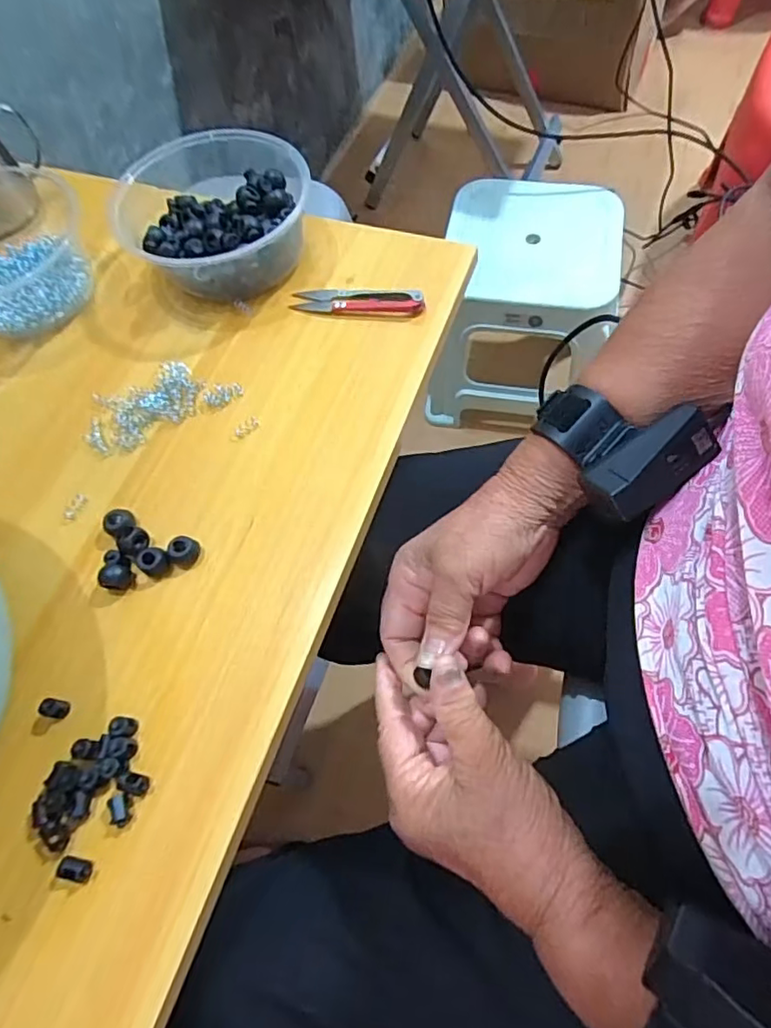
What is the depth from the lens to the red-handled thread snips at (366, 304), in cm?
42.9
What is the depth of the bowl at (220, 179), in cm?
44.0
